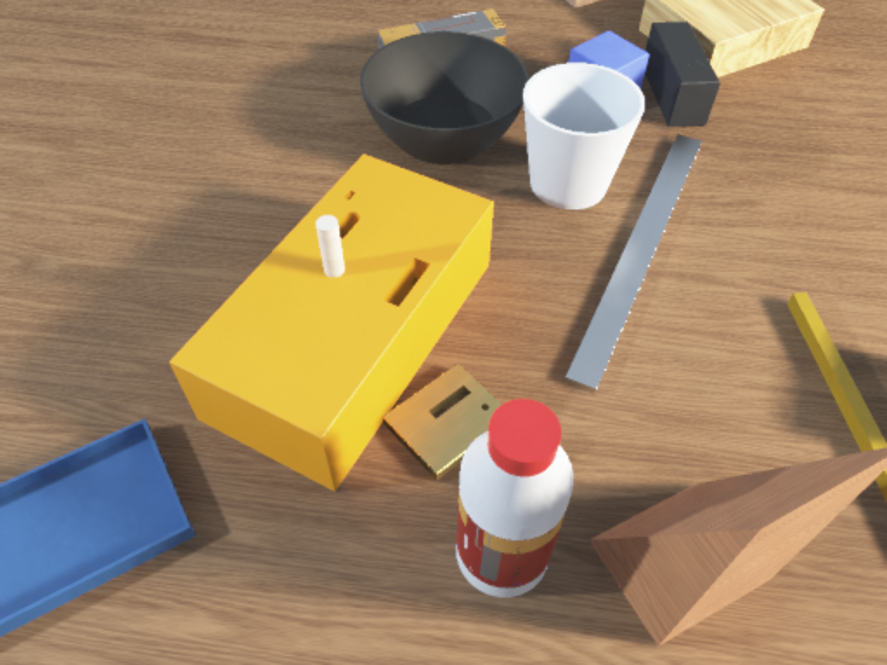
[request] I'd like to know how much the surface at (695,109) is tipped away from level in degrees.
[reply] ~90°
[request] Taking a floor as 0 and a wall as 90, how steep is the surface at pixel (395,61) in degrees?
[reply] ~72°
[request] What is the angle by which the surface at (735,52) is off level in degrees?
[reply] ~90°
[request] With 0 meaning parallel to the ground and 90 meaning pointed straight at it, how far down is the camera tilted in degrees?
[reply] ~53°
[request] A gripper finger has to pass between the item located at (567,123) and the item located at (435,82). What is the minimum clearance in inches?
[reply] ~0.5 in
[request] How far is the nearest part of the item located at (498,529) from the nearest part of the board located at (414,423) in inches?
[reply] ~1.2 in
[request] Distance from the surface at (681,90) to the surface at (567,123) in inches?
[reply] ~4.1 in
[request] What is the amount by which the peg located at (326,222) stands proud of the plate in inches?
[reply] ~1.6 in
